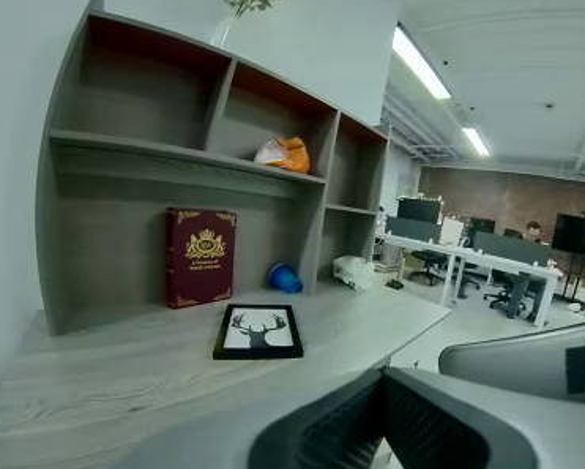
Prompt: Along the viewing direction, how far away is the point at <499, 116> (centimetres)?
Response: 250.7 centimetres

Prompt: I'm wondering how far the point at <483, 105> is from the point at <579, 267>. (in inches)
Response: 144.3 inches

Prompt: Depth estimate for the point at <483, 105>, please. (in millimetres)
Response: 2472 millimetres

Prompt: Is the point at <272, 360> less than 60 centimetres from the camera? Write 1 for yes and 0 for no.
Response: 1

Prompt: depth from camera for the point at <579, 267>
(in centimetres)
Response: 231.3 centimetres

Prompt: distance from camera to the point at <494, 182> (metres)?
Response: 3.882 metres

